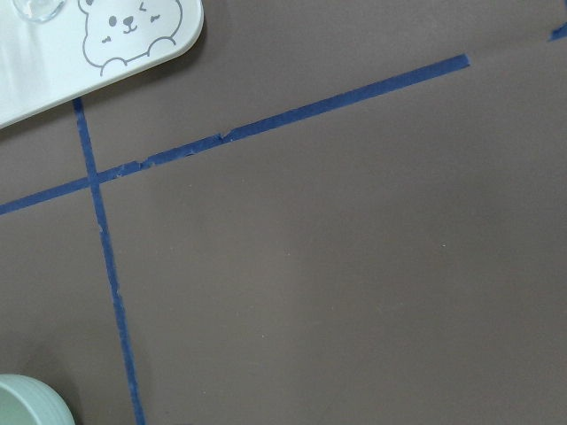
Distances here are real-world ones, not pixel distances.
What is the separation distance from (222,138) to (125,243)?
12.9 cm

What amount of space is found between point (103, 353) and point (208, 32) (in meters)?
0.30

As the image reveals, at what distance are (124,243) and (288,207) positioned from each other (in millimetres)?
154

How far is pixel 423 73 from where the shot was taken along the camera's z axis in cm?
30.0

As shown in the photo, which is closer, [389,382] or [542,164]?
[542,164]

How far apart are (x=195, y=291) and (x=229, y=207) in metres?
0.08

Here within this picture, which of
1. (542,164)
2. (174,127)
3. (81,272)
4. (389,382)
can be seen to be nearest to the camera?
(542,164)

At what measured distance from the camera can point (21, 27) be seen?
1.302 ft

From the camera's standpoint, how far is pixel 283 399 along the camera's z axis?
0.32 m

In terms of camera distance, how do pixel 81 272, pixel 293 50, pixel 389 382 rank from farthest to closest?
1. pixel 81 272
2. pixel 293 50
3. pixel 389 382

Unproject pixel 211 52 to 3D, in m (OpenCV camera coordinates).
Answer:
(-0.062, -0.134, 0.345)

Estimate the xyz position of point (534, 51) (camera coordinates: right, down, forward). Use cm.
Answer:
(17.2, -11.0, 28.0)

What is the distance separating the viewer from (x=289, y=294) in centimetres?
32.4

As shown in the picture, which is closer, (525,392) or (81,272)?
(525,392)

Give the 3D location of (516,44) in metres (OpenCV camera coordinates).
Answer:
(0.161, -0.116, 0.283)

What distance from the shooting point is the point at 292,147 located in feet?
1.07

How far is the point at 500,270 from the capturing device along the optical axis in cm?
28.4

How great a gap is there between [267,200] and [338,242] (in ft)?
0.22

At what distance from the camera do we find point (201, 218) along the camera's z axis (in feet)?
1.13

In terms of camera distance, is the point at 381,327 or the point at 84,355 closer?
the point at 381,327

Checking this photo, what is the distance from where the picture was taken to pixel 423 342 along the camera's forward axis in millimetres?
297

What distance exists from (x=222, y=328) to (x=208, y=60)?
0.23 meters

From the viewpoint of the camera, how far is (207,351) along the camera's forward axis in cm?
34.2
